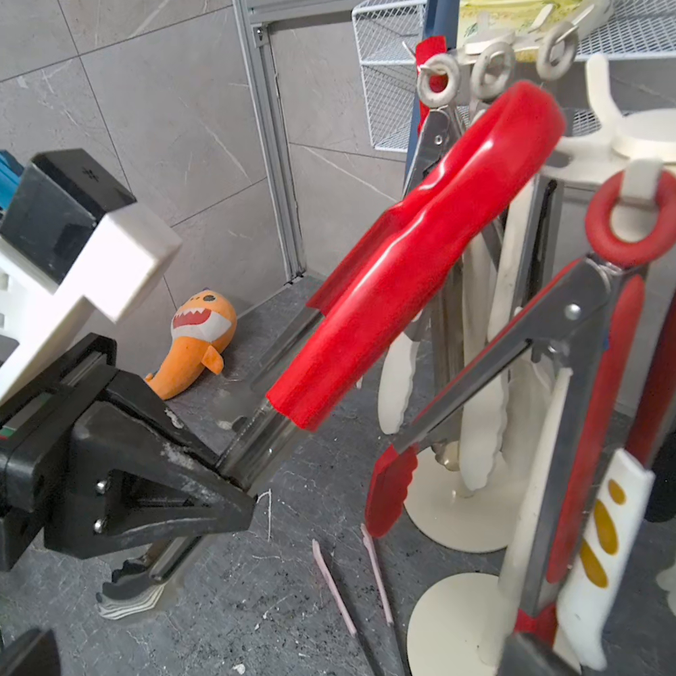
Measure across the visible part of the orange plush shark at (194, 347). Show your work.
Physical size ≈ 8.7 cm
Opposite edges: (172, 338), (222, 360)
Size in pixels = √((222 - 172)² + (360 - 338)²) = 55 px
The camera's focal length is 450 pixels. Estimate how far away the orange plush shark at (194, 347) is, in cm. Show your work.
Distance from the camera = focal length × physical size / size in pixels = 450 × 8.7 / 55 = 71.2 cm
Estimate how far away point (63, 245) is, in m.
0.138
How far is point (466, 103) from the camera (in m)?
0.251
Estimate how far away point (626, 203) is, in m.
0.128
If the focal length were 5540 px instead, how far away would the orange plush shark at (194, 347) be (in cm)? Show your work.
Distance from the camera = focal length × physical size / size in pixels = 5540 × 8.7 / 55 = 876.3 cm
